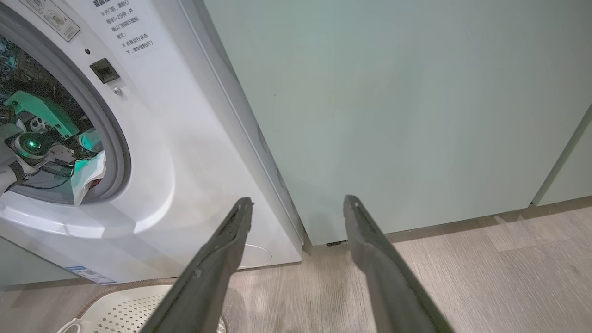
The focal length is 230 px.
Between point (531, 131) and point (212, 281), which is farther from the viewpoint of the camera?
point (531, 131)

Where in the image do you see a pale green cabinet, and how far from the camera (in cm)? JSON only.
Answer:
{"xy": [407, 106], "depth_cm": 25.1}

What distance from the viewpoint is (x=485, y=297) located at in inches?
15.09

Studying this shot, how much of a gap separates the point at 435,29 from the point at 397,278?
23.0 centimetres

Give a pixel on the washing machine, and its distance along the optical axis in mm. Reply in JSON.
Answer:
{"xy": [185, 176], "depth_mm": 310}

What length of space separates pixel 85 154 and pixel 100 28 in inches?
8.78

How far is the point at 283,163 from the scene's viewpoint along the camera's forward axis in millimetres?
303

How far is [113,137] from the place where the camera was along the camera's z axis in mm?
283

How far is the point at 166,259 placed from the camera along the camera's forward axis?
19.07 inches

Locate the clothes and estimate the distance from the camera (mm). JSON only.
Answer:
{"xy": [87, 177], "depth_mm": 330}

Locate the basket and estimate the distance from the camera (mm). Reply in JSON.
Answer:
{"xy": [134, 305], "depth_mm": 467}

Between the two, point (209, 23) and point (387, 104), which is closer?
point (209, 23)

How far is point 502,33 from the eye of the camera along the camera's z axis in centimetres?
20.1

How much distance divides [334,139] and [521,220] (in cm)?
49.1

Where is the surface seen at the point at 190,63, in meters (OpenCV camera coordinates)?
(-0.099, -0.098, 0.211)

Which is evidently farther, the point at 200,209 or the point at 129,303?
the point at 129,303

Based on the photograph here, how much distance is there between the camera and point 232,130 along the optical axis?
0.874 ft

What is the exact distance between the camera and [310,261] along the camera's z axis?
521mm

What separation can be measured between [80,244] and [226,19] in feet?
1.771

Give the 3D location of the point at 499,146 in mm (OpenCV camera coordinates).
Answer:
(276, -27, 295)

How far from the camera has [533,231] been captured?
437 mm
